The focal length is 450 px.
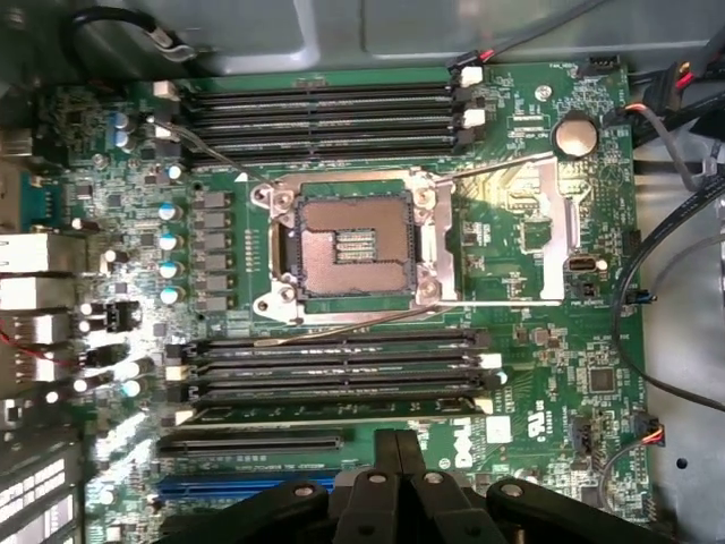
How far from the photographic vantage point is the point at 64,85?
9.09 inches

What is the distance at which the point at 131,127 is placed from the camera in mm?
227

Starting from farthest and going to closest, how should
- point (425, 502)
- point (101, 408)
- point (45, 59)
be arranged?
point (101, 408), point (45, 59), point (425, 502)

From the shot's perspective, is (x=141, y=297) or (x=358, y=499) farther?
(x=141, y=297)

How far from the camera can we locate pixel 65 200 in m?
0.229

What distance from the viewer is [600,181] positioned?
0.226 m

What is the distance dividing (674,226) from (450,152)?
0.336 ft

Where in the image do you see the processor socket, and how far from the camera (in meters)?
[346,243], 0.225 meters

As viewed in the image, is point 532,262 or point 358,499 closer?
point 358,499

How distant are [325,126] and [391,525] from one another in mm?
190

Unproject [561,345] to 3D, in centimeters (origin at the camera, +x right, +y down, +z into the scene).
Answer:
(10.0, 3.4, 22.3)

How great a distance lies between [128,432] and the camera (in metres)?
0.226

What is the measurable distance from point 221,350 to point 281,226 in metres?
0.070

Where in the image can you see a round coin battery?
(573, 137)

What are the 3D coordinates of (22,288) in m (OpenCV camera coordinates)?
(-0.154, 0.005, 0.200)

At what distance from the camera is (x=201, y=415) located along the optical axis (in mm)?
208

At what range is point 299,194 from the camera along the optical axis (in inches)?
8.91

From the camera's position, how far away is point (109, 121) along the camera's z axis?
9.06 inches

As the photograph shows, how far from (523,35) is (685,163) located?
119mm
